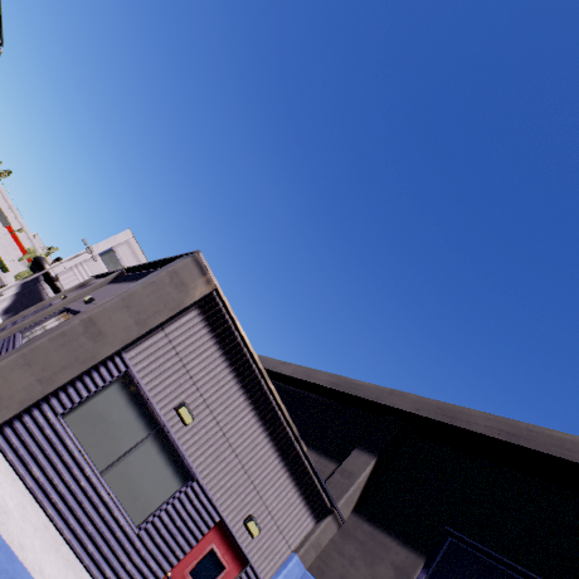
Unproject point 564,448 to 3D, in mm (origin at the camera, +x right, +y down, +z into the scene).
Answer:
(6296, 3575, 9557)

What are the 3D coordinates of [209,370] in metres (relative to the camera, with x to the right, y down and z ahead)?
(-1.91, 1.87, 9.90)

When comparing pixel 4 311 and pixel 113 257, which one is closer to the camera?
pixel 4 311

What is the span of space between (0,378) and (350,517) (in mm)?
9453

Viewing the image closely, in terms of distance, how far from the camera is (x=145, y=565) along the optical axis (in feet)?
30.0

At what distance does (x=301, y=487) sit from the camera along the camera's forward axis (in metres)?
11.4

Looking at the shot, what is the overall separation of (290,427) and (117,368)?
15.5 ft

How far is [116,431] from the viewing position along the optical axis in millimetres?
8899

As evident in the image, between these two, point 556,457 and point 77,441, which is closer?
point 77,441

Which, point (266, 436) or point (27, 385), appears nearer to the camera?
point (27, 385)

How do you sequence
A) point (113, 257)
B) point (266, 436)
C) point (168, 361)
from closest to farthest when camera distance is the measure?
point (168, 361), point (266, 436), point (113, 257)

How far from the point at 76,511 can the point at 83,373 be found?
2.67 metres

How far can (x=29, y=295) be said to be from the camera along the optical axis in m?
39.4

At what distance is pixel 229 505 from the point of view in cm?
1022

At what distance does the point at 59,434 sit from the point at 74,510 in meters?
1.51

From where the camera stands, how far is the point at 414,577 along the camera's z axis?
977 centimetres

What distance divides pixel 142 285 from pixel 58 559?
4.88 metres

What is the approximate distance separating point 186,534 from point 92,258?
3854cm

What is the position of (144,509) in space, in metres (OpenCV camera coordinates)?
(-3.13, 4.66, 9.24)

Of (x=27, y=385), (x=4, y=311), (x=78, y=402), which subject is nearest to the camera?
(x=27, y=385)

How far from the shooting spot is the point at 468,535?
32.7 feet

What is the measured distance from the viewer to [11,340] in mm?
12459

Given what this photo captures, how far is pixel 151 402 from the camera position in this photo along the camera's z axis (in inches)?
361
